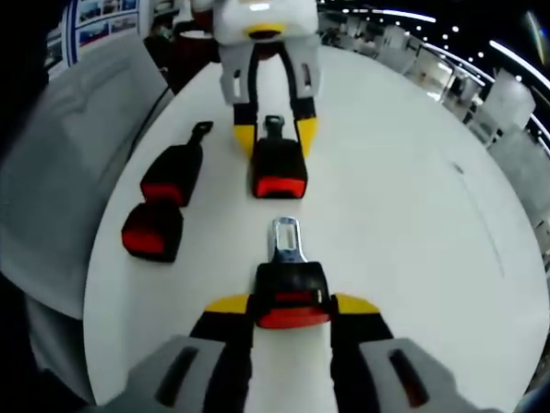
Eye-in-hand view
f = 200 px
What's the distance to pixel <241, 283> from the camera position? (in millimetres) About 142 mm
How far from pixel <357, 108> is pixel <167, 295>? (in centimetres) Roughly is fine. About 45 cm
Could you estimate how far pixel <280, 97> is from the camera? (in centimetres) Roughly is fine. About 34 cm
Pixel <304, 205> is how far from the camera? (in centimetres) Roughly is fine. About 19 cm
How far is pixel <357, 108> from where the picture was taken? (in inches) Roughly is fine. About 14 in
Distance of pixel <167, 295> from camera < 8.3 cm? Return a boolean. False
